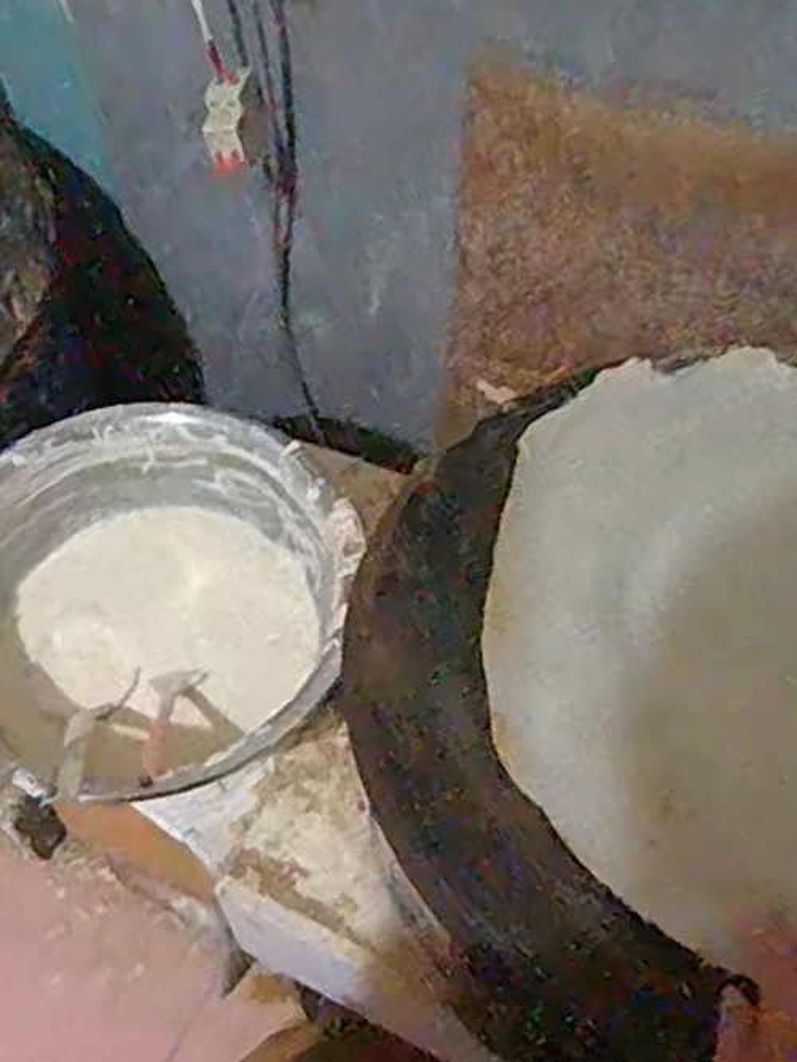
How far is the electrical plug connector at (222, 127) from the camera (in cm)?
96.2
